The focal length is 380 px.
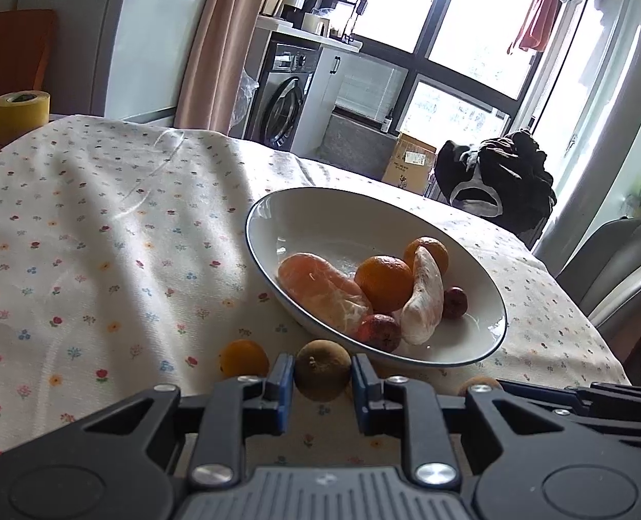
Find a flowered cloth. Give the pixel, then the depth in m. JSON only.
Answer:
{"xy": [73, 264], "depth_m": 0.214}

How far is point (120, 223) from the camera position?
0.834ft

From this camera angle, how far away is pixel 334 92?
2530 millimetres

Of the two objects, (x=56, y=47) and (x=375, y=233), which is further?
(x=56, y=47)

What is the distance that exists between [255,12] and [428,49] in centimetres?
177.8

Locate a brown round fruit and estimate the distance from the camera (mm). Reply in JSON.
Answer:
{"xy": [324, 376], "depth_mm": 129}

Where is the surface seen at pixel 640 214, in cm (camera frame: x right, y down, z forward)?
(114.3, -17.4, 100.0)

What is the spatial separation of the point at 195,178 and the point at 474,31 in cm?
266.8

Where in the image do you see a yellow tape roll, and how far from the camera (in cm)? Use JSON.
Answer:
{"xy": [20, 110], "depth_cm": 31.4}

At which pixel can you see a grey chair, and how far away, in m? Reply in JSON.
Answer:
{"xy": [636, 264], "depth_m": 0.858}

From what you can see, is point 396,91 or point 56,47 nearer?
point 56,47

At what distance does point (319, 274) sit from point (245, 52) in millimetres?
1173

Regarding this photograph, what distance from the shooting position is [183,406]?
0.291 feet

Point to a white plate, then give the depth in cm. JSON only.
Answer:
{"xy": [277, 218], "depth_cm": 29.6}

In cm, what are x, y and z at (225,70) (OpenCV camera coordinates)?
(-31.4, -62.8, 112.2)

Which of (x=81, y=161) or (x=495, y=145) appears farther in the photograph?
(x=495, y=145)

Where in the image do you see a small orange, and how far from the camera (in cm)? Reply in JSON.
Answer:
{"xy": [243, 359], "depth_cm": 18.5}

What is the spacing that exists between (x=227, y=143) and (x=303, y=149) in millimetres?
2134

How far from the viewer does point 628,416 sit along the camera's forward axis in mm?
139

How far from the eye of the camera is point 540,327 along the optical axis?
33.8 centimetres

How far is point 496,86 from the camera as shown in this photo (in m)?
2.32

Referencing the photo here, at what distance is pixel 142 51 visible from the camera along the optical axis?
2.676ft

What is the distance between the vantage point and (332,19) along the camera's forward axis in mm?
2358
